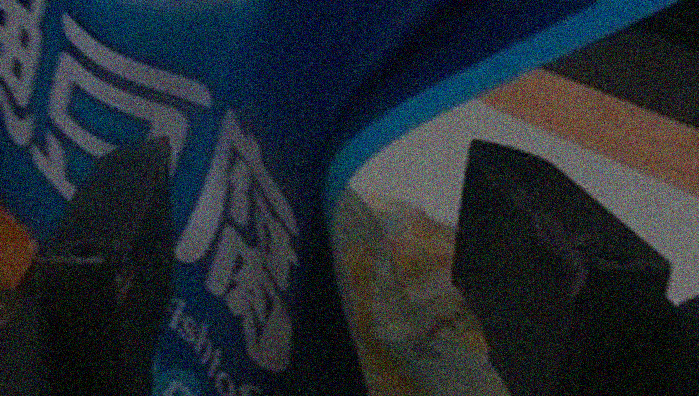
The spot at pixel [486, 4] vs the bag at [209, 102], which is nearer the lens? The spot at pixel [486, 4]
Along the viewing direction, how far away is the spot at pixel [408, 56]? Approximately 3.7 inches
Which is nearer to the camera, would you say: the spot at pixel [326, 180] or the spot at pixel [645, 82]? The spot at pixel [326, 180]
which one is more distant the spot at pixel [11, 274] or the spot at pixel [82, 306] The spot at pixel [11, 274]
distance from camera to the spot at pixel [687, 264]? Approximately 12.9 inches
